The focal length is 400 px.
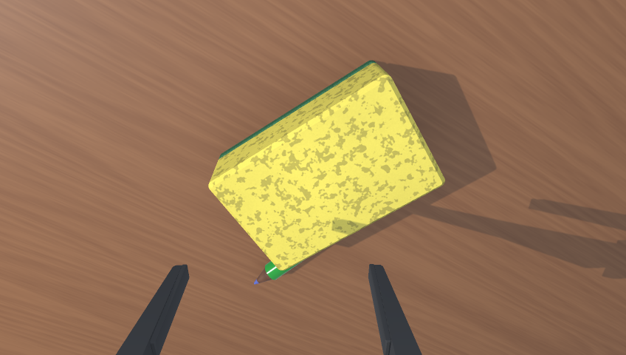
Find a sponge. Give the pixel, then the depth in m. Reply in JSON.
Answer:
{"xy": [326, 168], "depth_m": 0.180}

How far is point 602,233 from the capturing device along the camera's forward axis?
0.820 feet

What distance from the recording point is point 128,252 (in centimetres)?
23.8

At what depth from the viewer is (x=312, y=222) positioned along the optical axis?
192 mm

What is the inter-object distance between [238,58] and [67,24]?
77 mm

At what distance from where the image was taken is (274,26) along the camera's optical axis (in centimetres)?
18.6

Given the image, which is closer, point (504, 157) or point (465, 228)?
point (504, 157)

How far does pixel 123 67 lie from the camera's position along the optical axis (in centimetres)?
19.0

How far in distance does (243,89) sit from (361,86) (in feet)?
0.20

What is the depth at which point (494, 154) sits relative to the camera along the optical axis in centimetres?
22.1

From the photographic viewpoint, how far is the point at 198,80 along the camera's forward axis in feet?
0.64

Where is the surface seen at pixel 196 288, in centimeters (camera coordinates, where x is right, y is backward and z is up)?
(-7.4, -25.2, -7.0)

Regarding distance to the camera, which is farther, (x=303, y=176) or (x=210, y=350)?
(x=210, y=350)

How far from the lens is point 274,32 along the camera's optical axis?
18.7 centimetres

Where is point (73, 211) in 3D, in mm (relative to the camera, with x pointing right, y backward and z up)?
(-135, -223, -19)

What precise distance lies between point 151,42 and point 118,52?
17 millimetres

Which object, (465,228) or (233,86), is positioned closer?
(233,86)

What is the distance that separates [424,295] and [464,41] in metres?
0.16
